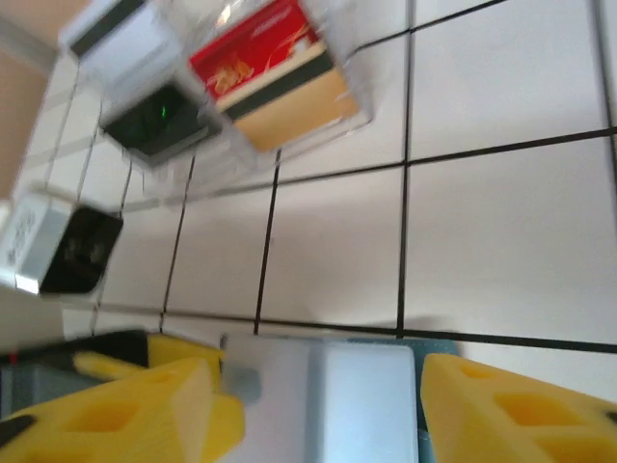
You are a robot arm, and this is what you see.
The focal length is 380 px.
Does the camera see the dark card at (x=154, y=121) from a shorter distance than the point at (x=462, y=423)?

No.

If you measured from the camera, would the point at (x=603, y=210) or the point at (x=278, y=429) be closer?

The point at (x=603, y=210) is closer.

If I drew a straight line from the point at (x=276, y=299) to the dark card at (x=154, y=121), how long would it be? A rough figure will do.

Straight line: 161 mm.

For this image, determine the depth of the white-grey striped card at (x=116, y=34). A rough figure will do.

I'd estimate 271 mm.

